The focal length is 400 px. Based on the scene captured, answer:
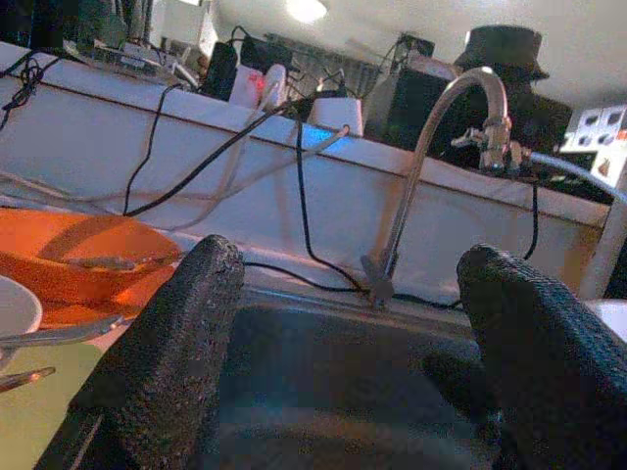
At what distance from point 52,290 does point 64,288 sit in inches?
0.40

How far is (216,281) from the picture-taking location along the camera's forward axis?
8.4 centimetres

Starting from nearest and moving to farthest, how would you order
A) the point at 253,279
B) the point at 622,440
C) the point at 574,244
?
1. the point at 622,440
2. the point at 253,279
3. the point at 574,244

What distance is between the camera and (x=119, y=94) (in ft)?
1.684

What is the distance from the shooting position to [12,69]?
0.487 metres

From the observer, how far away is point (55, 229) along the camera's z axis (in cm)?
43.2

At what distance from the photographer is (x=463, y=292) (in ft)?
0.327

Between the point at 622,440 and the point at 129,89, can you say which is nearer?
the point at 622,440

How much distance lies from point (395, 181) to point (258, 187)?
0.209m

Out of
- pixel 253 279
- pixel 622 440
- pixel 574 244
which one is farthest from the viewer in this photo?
pixel 574 244

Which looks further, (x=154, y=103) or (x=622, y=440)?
(x=154, y=103)

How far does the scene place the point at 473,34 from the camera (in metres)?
0.736

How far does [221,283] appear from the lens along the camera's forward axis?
0.087 metres

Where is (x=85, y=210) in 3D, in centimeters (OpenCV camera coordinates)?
(-32.1, -3.5, 54.5)

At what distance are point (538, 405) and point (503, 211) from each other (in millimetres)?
626

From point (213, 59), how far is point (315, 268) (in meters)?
0.352

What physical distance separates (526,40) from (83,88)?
2.347ft

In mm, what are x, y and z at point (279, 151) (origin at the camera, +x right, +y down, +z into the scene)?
(-51, -121, 569)

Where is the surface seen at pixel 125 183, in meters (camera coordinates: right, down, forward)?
(-0.264, -0.072, 0.545)

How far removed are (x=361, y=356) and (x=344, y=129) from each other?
318 mm

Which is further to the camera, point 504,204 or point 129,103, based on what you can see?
point 504,204

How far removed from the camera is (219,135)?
21.55 inches

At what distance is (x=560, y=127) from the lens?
0.666m
